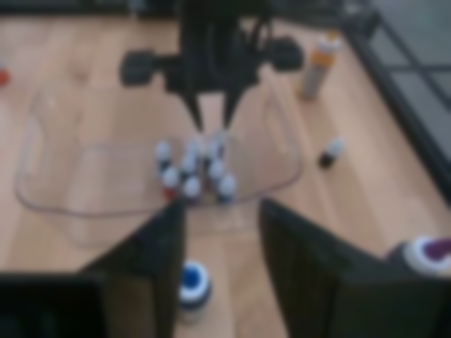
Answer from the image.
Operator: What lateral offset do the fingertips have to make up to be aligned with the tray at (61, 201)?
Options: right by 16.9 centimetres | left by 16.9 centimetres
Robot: left by 16.9 centimetres
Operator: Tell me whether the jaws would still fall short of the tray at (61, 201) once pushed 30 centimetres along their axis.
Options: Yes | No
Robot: No
